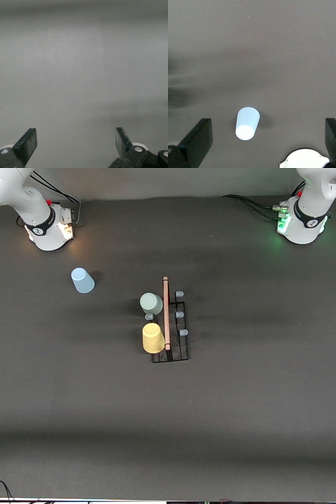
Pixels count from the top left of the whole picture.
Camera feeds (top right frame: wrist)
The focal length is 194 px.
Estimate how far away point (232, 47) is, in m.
0.58
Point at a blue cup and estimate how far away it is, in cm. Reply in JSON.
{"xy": [247, 123], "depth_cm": 57.9}
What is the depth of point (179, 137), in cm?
69.3
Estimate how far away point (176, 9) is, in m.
0.54
